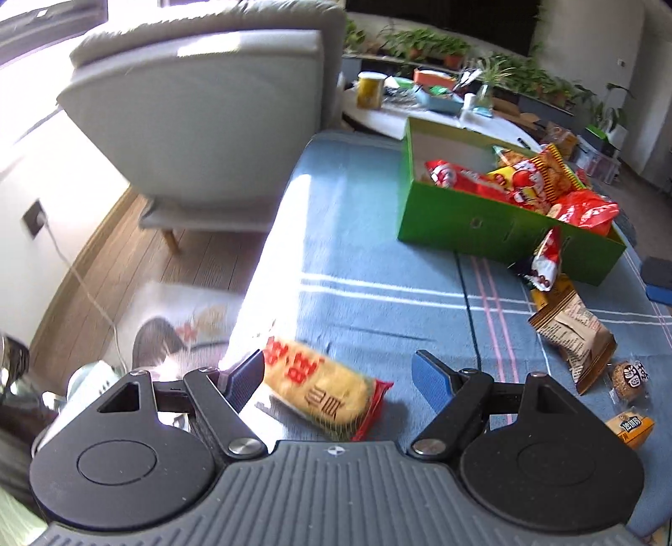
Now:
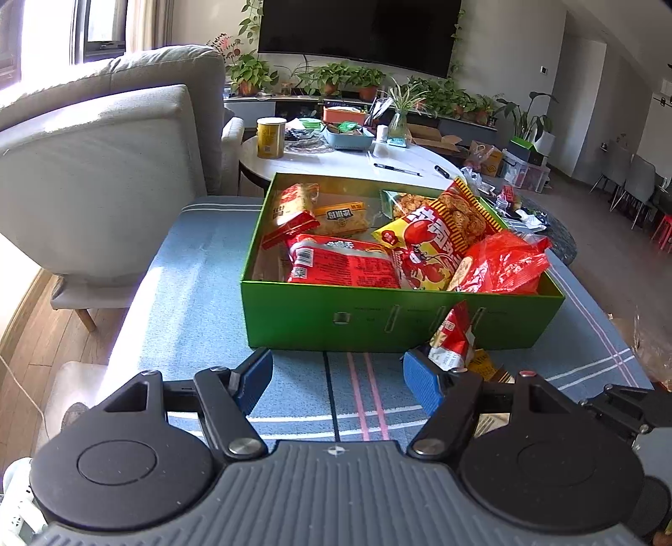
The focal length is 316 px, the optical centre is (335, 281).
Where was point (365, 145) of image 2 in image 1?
[456, 109]
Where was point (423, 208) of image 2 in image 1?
[526, 161]
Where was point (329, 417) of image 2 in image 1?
[462, 295]
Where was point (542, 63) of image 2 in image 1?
[621, 57]
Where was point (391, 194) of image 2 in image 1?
[497, 149]
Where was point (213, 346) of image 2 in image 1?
[367, 235]
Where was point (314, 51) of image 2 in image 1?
[397, 15]
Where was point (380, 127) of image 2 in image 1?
[468, 95]
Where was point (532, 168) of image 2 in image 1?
[604, 159]
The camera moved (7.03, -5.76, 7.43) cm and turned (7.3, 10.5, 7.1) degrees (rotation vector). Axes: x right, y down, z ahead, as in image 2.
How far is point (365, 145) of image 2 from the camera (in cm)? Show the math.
Same point in image 1: (456, 109)
Lens distortion: too large to triangulate
Depth ≈ 100.1 cm
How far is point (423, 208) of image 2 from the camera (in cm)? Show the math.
Same point in image 1: (526, 161)
Lens distortion: too large to triangulate
Depth ≈ 31.0 cm
